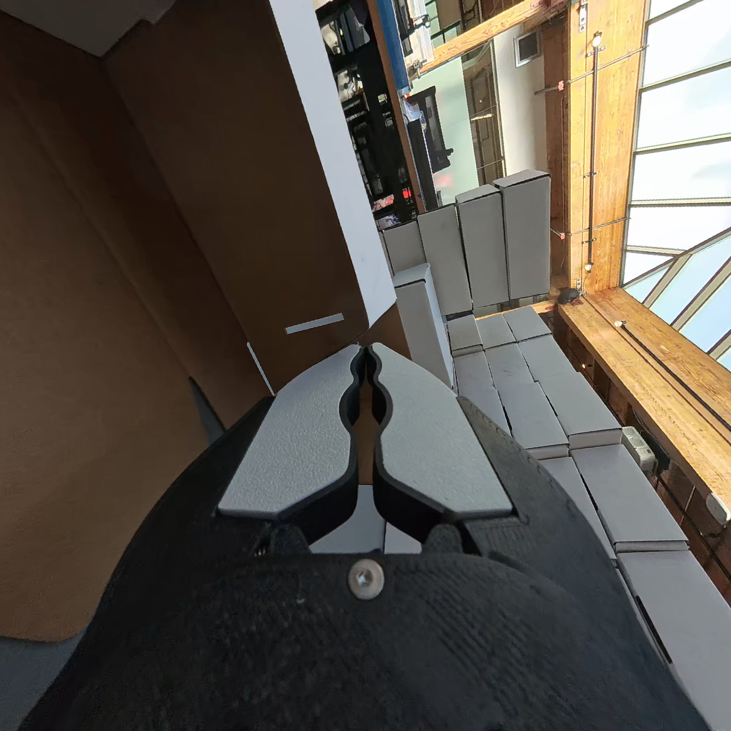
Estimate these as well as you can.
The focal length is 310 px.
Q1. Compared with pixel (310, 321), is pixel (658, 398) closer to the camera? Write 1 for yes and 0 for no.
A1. 0

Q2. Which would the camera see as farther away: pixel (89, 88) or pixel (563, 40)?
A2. Pixel (563, 40)

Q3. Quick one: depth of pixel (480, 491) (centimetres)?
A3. 6.8 cm

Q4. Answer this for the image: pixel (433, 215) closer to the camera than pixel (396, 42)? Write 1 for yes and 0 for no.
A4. 1

